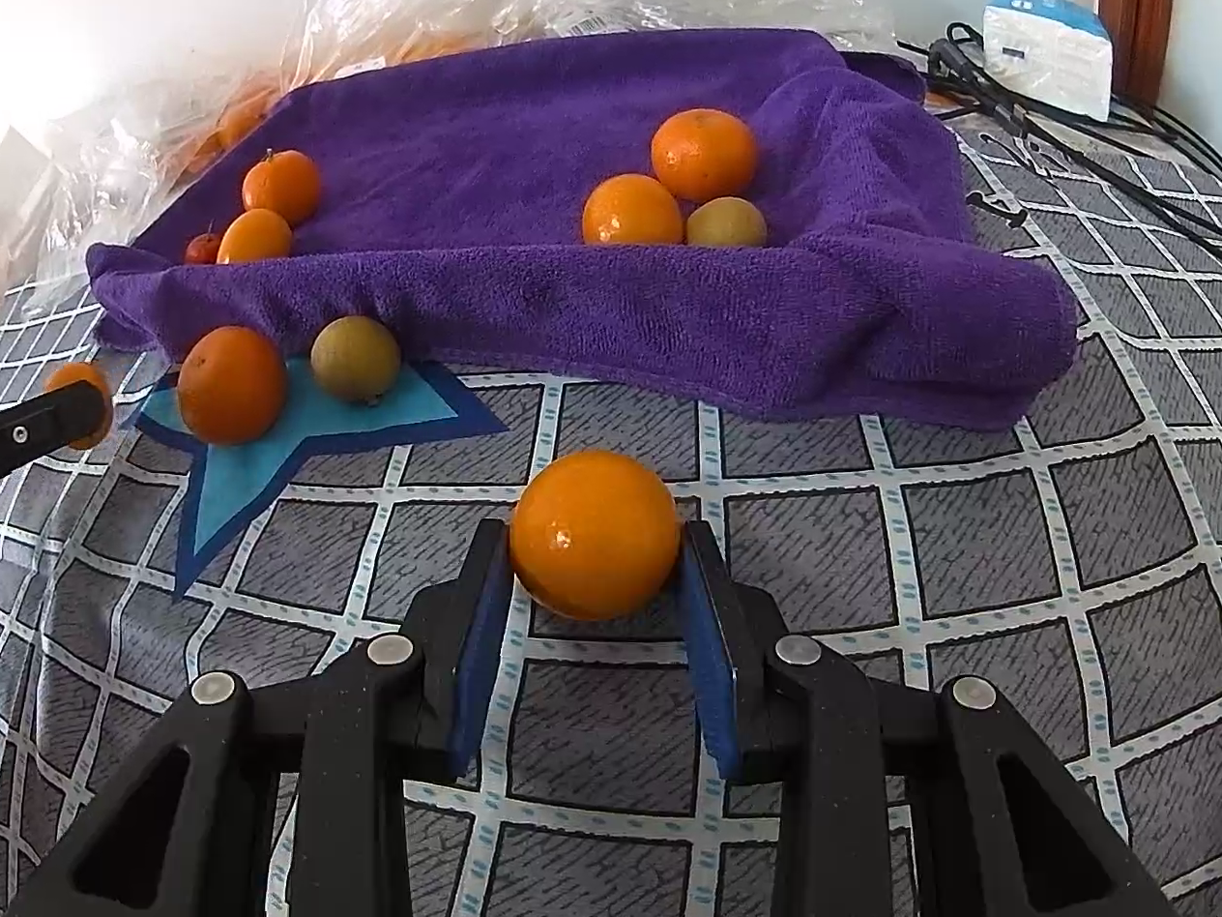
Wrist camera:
### will need to grip the dimpled orange at <595, 528>, how wide is it
1. 0.9 cm
2. 1.7 cm
3. 6.0 cm
4. 3.2 cm
4

### Which is at a greater distance from the camera, the greenish fruit at <353, 358> or the purple towel?
1. the greenish fruit
2. the purple towel
2

### What distance is the dimpled orange at <595, 528> from the camera at?
1. 10.3 cm
2. 7.0 cm
1

